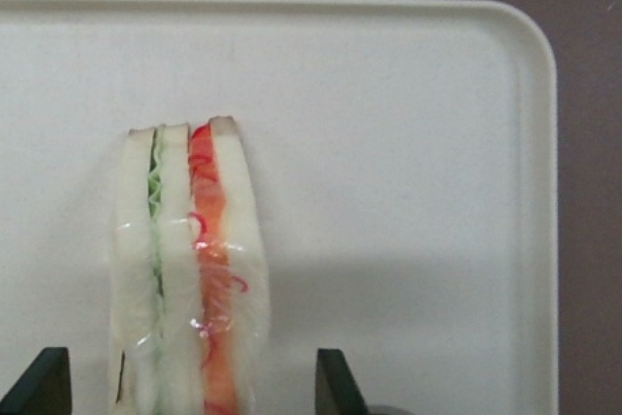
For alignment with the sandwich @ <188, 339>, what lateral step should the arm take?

0.1 cm to the left

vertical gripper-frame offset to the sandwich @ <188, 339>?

1.4 cm up

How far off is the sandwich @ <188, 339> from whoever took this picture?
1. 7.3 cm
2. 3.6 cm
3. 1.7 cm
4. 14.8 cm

4

